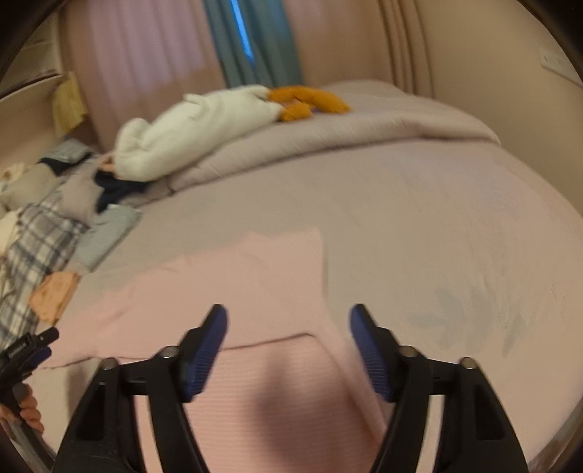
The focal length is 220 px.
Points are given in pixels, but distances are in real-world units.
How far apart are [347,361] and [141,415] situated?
0.255 meters

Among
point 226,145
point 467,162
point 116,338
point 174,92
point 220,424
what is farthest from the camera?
point 174,92

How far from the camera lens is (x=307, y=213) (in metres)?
0.382

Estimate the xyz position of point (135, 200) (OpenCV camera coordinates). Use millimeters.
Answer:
(-518, -164, 605)

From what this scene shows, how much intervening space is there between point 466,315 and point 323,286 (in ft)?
0.588

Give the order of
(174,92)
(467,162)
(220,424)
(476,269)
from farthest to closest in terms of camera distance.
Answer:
1. (174,92)
2. (467,162)
3. (476,269)
4. (220,424)

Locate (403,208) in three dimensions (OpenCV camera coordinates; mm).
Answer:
(187, -69, 337)

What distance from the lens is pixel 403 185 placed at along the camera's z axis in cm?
38.3

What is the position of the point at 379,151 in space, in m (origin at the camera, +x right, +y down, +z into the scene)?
(0.226, -0.251, 0.506)

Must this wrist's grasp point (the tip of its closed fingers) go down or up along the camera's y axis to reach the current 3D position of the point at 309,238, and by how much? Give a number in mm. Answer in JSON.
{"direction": "up", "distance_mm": 54}

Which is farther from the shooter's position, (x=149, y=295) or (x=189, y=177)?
(x=189, y=177)

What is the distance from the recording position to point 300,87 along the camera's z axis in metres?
0.641

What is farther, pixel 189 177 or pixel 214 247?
pixel 189 177

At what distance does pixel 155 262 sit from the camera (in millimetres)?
386

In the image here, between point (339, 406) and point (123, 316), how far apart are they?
35.8cm

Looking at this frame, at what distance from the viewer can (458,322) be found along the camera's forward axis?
186 mm

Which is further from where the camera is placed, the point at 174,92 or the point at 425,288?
the point at 174,92

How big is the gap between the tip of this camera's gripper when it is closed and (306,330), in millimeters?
111

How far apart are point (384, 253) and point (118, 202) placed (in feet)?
2.612

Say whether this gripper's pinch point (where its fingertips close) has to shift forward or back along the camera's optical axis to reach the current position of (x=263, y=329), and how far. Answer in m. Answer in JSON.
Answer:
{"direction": "forward", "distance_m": 0.110}

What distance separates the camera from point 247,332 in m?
0.240

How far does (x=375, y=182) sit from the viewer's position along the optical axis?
1.347 ft

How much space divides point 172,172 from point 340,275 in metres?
0.583

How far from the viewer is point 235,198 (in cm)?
48.5

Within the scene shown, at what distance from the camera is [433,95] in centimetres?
105.6

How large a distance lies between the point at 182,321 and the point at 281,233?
199 mm

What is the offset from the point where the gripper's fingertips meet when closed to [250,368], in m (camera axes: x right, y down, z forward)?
(-0.043, 0.087, 0.080)
